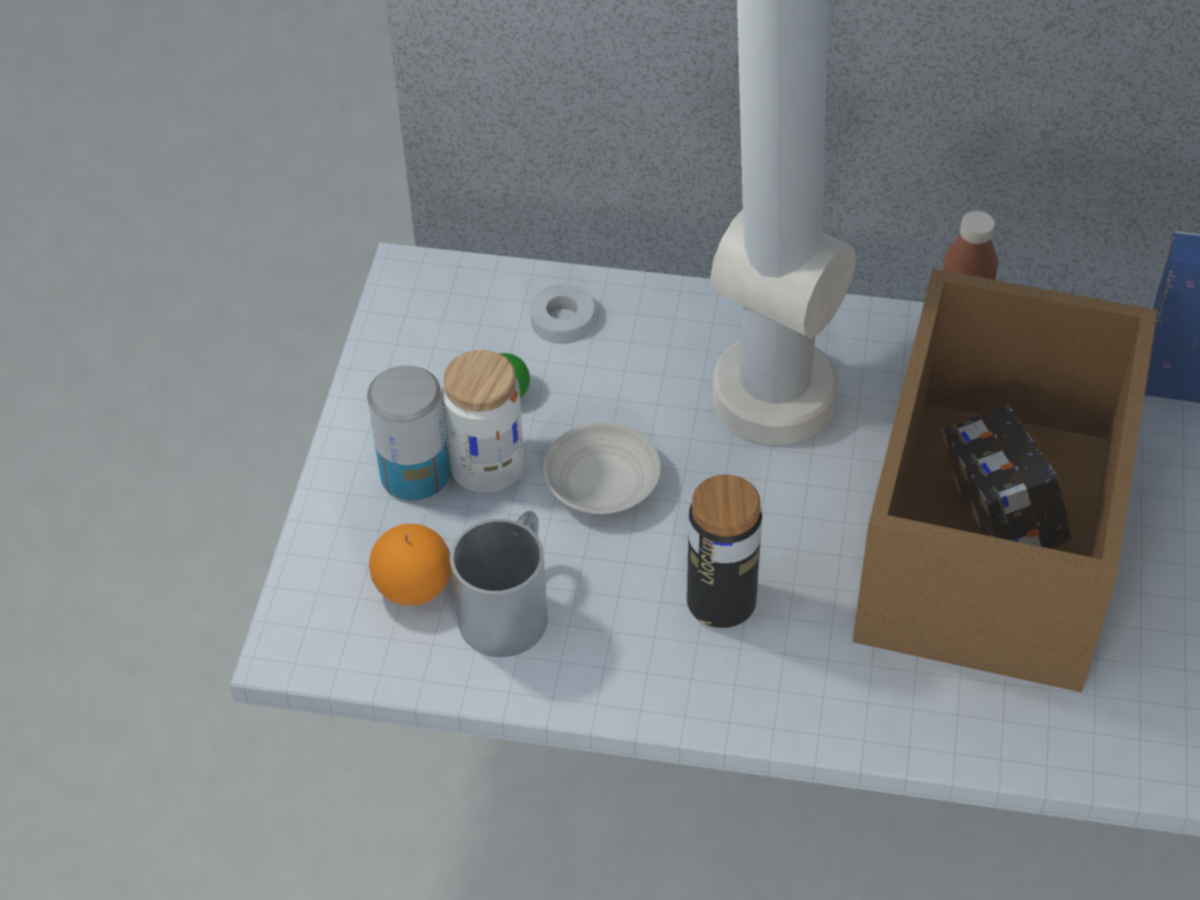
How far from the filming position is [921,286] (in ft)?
7.385

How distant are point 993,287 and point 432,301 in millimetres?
571

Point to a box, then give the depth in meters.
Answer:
(1007,480), 1.772 meters

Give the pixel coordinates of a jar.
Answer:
[483, 421]

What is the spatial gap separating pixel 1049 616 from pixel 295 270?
1592 mm

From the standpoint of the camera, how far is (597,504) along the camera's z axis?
189.4 cm

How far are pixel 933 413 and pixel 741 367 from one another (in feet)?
0.630

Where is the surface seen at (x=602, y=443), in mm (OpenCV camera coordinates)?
(2, -6, 1932)

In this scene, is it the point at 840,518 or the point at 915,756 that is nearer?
the point at 915,756

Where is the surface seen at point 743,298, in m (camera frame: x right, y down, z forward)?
(0.128, -0.135, 1.828)

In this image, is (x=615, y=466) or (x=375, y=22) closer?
(x=615, y=466)

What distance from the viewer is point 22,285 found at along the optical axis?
2.990 metres

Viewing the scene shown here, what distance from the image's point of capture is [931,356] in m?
1.896

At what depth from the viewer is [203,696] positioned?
2533 millimetres

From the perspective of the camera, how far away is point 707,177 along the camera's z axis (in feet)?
7.156

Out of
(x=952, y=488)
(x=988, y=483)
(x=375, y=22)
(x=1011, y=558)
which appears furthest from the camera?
(x=375, y=22)

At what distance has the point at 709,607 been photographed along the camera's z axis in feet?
5.847

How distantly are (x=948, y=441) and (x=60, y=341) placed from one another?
153.0 centimetres

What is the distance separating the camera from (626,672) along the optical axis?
178.1 centimetres
